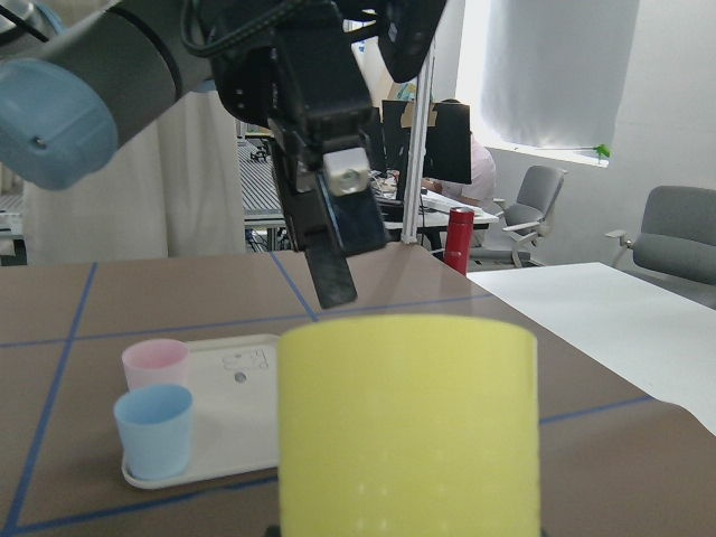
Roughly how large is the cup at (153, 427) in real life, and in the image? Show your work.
Real size ≈ 9.5 cm
Edges: (153, 385), (153, 479)
Apparent size = 479 − 385 = 94 px
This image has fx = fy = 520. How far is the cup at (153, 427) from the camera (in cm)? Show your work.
Distance from the camera = focal length × real size / apparent size = 520 × 9.5 / 94 = 52.6 cm
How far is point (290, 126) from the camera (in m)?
0.286
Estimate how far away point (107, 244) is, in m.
1.685
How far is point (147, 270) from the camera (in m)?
1.146
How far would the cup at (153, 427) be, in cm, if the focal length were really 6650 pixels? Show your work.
Distance from the camera = focal length × real size / apparent size = 6650 × 9.5 / 94 = 672.1 cm
